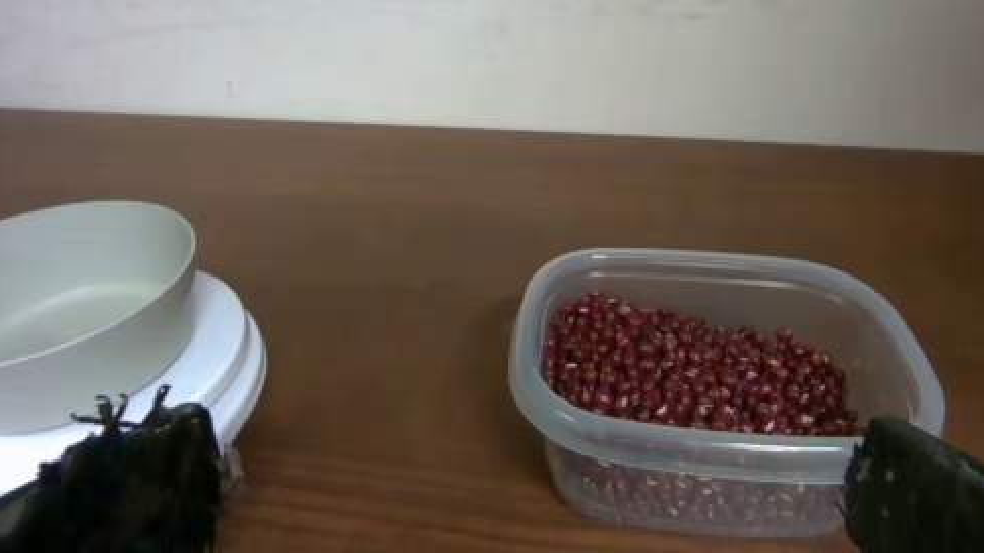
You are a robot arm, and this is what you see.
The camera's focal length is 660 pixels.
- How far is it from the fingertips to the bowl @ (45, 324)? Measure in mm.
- Approx. 322 mm.
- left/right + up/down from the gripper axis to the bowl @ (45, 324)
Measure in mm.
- 239 mm to the left, 111 mm down.
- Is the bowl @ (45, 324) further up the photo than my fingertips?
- Yes.
